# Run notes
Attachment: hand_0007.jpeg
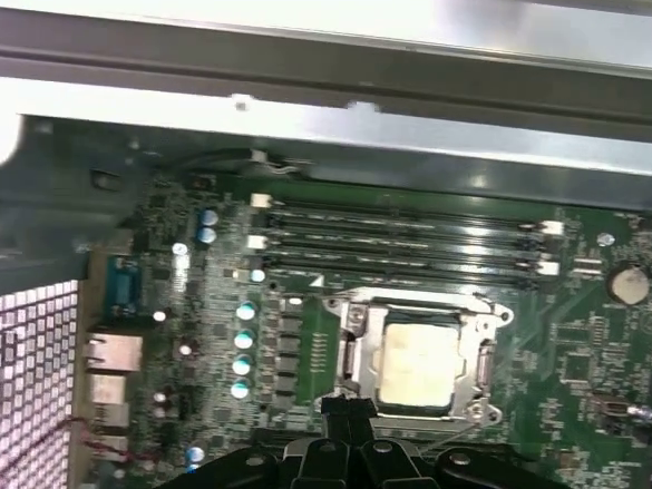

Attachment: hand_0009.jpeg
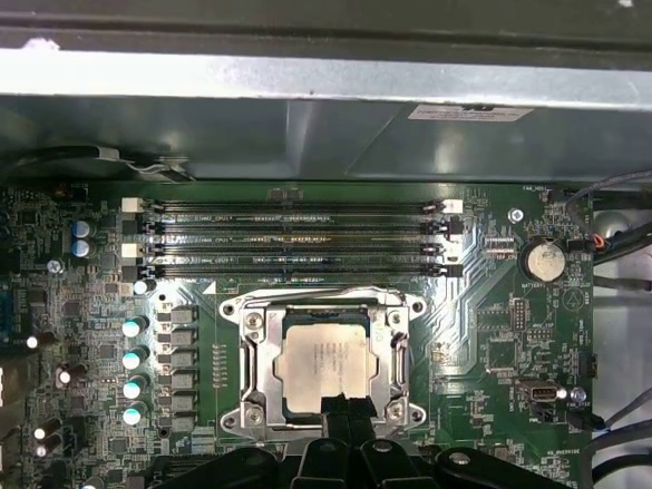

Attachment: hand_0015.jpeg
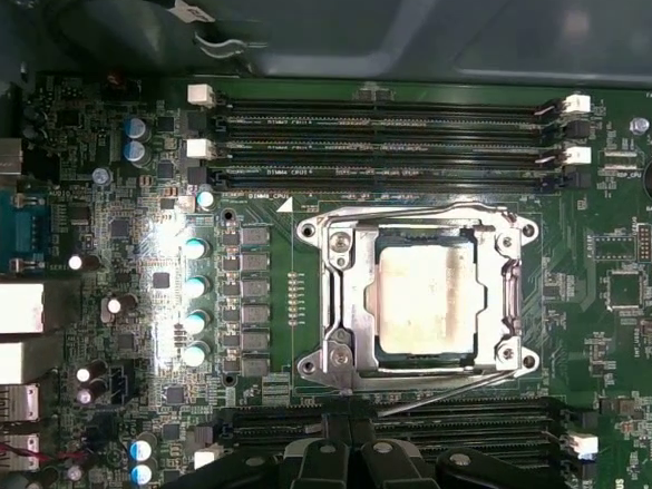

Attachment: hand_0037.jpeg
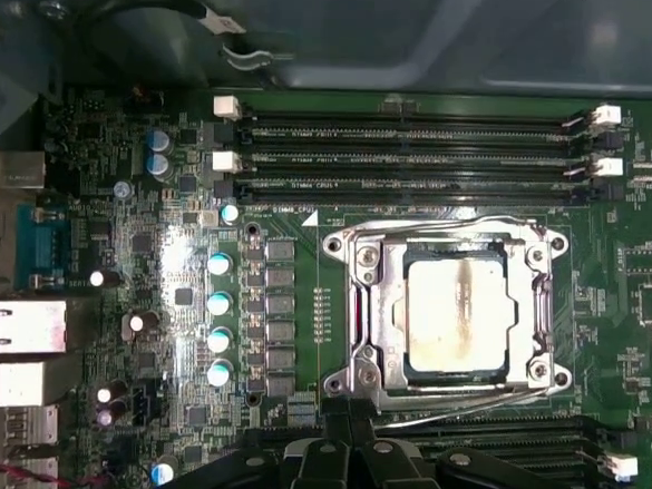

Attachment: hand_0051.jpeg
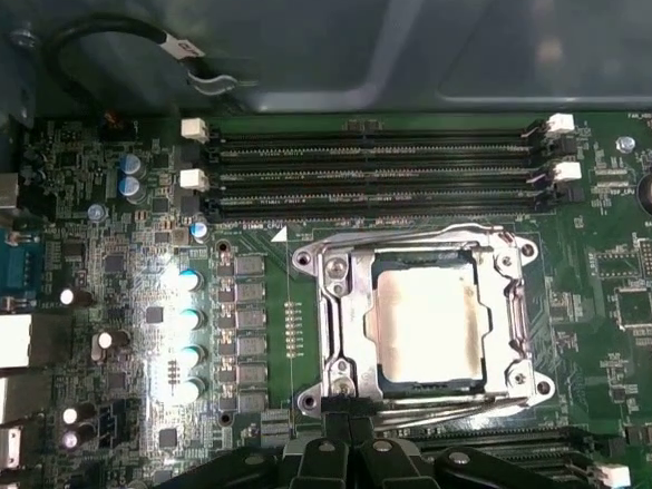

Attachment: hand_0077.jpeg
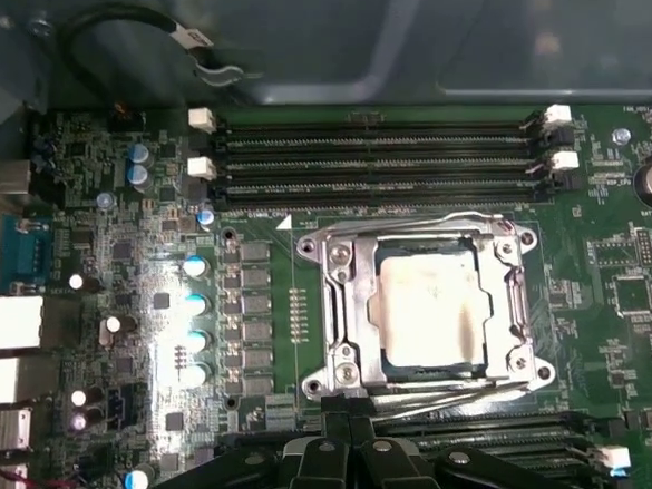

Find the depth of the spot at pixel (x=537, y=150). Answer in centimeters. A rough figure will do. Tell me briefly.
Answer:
It's about 19 cm away.
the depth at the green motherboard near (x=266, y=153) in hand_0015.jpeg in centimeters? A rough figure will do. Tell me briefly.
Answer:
18 cm from the camera.
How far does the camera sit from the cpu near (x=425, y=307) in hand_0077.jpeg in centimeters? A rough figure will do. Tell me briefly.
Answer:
Its depth is about 18 cm.
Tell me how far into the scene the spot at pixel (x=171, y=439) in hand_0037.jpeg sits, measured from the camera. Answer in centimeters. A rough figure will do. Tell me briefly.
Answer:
The spot at pixel (x=171, y=439) in hand_0037.jpeg sits about 17 cm away.
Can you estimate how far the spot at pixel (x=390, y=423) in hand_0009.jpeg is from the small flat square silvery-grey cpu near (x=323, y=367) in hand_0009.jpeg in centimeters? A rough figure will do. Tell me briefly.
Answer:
They're about 5 cm apart.
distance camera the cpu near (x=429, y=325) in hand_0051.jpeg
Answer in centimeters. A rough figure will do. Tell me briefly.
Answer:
That's 17 cm.
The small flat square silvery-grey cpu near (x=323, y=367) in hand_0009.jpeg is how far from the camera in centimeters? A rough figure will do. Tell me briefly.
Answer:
Depth: 21 cm.
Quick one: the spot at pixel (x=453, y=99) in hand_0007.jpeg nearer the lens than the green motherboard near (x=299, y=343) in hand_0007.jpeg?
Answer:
yep
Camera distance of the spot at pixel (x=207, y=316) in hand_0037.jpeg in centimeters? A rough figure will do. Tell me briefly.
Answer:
I'd estimate 17 cm.
